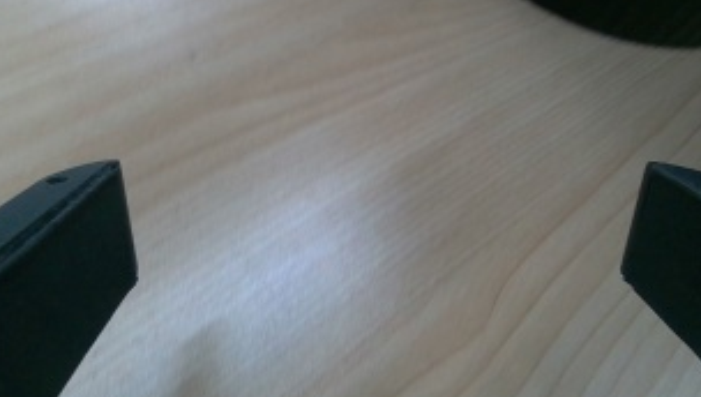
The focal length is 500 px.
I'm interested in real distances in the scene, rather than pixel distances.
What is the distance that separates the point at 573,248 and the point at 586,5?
0.111 meters

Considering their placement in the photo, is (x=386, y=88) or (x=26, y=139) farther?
(x=386, y=88)

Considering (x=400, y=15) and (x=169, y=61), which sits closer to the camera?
(x=169, y=61)

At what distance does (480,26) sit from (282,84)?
0.302 feet

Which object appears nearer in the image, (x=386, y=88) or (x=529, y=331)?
(x=529, y=331)

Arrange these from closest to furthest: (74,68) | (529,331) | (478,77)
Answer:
(529,331), (74,68), (478,77)

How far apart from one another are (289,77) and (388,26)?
0.165ft

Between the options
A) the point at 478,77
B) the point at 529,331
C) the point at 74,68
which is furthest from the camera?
the point at 478,77

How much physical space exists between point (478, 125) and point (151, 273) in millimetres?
127

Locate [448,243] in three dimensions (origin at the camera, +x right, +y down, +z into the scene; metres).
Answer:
(0.033, 0.015, 0.168)

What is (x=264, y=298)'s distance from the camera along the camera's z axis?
5.96 inches

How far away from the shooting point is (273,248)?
159 millimetres

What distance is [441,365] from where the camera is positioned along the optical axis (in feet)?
0.492

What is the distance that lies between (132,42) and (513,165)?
0.150 m

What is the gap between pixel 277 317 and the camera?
0.491ft

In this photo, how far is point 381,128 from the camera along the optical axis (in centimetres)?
18.5

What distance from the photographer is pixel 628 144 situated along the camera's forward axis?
0.648 feet

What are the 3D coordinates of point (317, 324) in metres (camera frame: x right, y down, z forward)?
(-0.010, 0.038, 0.150)

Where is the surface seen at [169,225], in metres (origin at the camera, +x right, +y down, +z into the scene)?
(-0.057, 0.008, 0.158)

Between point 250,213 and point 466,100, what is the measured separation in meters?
0.095

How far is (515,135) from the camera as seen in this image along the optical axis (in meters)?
0.192

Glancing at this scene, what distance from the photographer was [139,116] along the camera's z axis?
0.568 ft

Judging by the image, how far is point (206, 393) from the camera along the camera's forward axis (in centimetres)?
13.8
